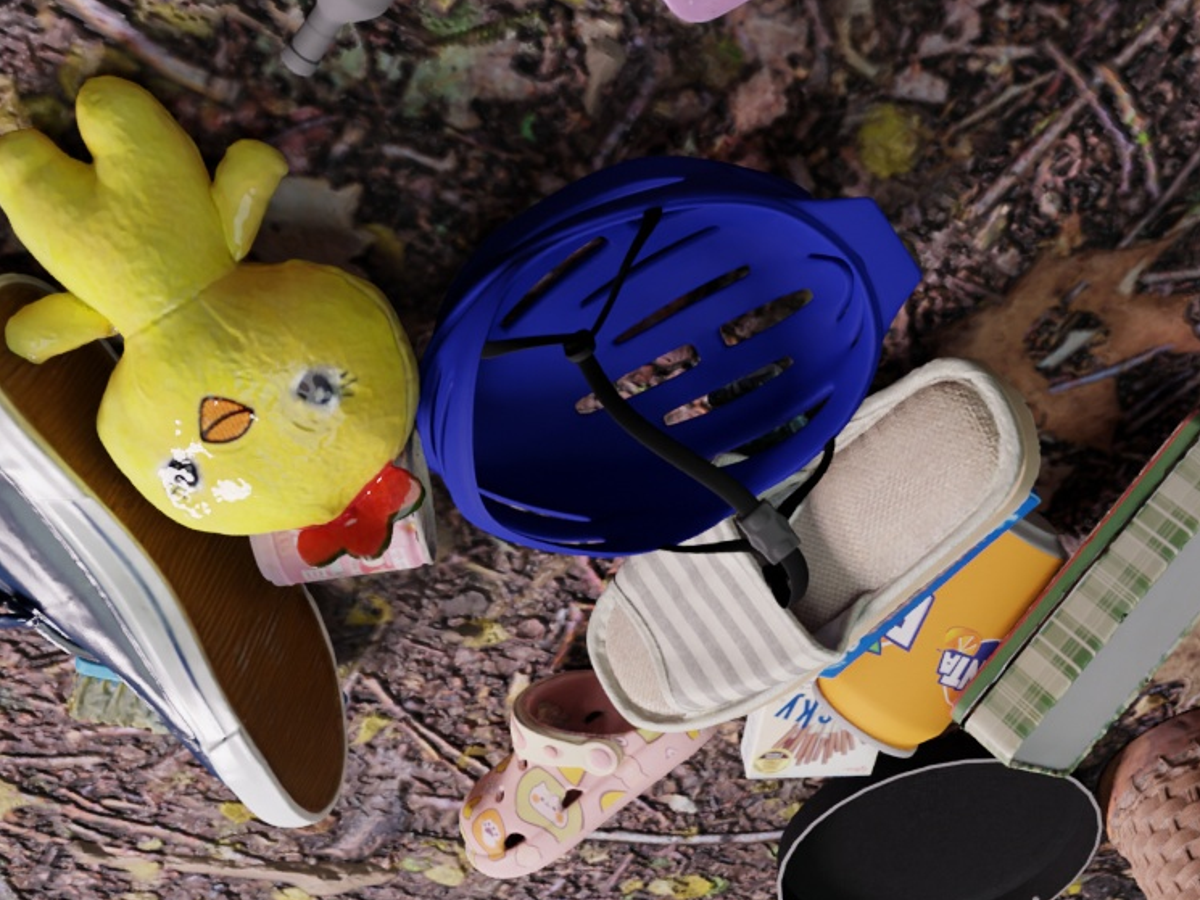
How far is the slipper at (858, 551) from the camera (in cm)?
71.3
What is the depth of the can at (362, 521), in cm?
69.1
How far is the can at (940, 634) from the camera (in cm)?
78.3
